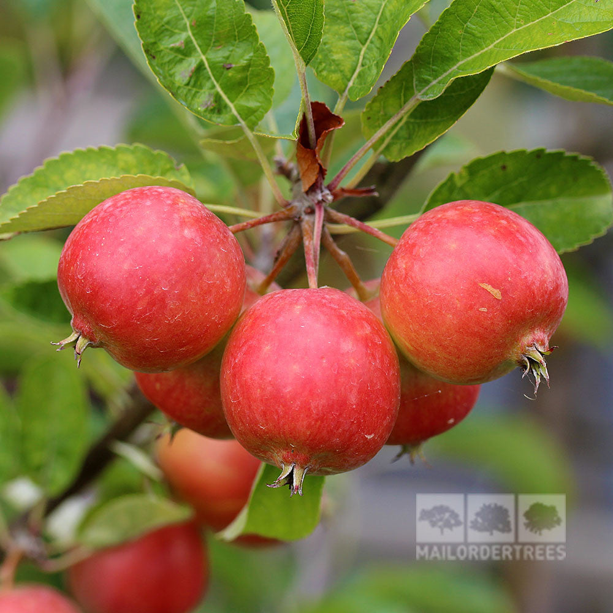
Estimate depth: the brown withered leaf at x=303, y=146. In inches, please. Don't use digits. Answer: Ten inches
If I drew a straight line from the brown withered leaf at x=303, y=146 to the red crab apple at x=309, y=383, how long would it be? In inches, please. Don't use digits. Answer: Two inches
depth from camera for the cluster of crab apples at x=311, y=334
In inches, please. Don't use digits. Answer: Nine inches
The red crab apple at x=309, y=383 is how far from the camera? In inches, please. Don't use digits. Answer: Nine inches
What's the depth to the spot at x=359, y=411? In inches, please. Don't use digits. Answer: Nine inches
